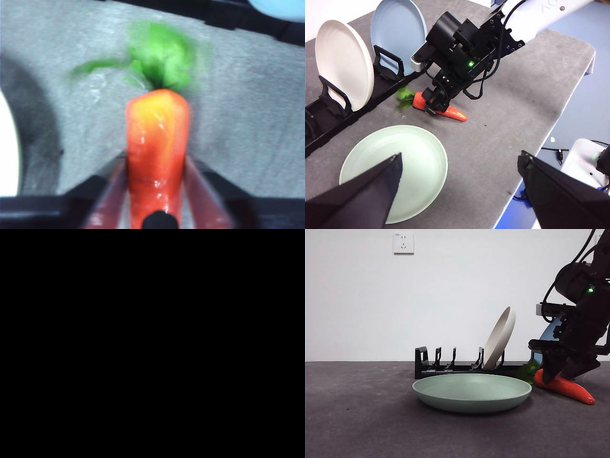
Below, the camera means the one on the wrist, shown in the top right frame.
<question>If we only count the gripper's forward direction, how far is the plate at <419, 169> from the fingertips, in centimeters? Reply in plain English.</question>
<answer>The remaining forward travel before the fingers are even with the plate at <419, 169> is 25.6 centimetres.</answer>
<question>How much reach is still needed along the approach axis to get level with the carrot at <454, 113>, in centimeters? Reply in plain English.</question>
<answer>The approach-axis offset between the TCP and the carrot at <454, 113> is 36.6 centimetres.</answer>
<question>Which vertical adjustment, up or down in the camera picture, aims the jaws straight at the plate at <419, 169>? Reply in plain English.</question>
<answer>In image space, the end effector points at the plate at <419, 169> after moving down.</answer>
